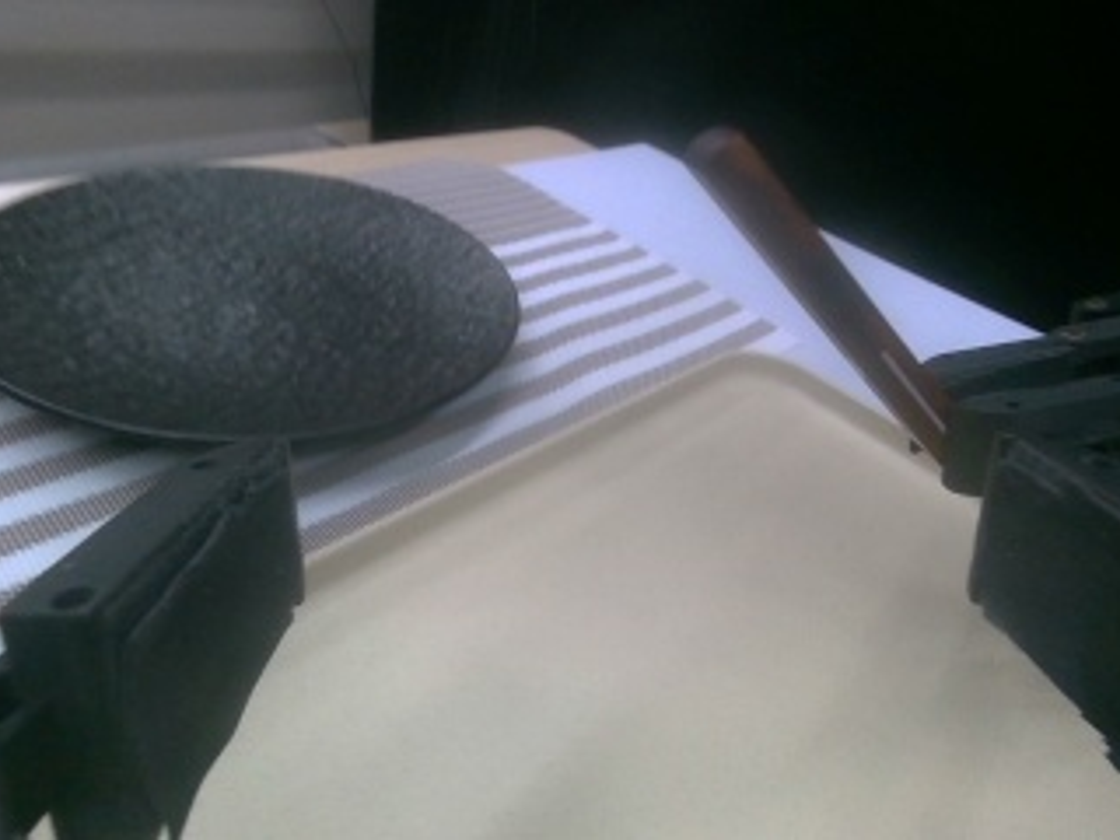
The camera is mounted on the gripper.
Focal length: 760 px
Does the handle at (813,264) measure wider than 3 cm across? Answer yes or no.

no

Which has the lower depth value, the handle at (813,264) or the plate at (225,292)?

the handle

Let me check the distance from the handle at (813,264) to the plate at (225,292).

10 in

